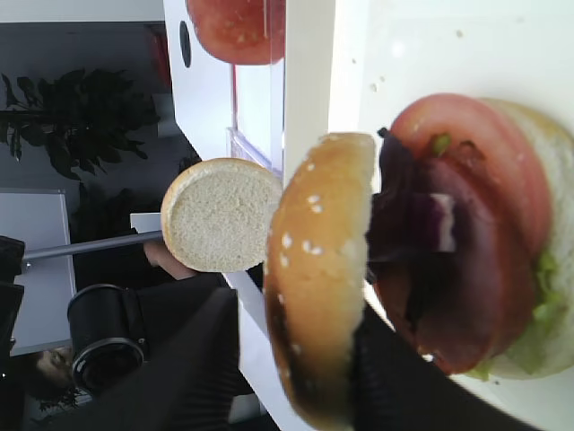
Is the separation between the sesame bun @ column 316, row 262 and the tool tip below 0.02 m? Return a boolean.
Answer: false
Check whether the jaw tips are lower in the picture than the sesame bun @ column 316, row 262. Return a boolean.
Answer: true
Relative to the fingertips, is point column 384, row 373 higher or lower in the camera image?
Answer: lower
